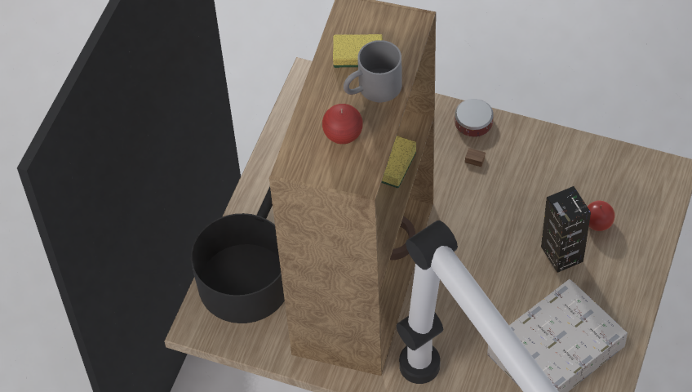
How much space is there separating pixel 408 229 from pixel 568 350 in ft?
1.455

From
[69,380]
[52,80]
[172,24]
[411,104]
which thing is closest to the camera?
[411,104]

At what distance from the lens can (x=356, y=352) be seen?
134.13 inches

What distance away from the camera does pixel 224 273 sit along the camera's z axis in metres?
3.603

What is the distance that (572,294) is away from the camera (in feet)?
11.429

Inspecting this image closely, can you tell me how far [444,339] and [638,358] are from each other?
394 millimetres

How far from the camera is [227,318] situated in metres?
3.534

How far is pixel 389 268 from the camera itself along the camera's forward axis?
3.595 m

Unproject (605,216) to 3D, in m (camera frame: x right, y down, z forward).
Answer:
(0.543, 0.042, 3.590)

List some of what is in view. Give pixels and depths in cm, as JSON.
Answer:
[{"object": "mug", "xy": [377, 72], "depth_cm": 308.0}, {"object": "can", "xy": [473, 118], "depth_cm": 376.8}]

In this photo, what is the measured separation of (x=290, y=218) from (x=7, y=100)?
206.1 centimetres

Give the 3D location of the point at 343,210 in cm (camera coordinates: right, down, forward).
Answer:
(-0.5, 2.5, 298.4)

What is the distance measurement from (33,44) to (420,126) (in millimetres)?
1947

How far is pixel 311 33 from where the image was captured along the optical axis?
4.996m

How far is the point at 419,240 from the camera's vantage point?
9.858 ft

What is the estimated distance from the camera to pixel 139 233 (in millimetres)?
3802

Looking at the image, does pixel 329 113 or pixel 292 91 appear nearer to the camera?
pixel 329 113

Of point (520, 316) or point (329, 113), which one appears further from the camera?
point (520, 316)
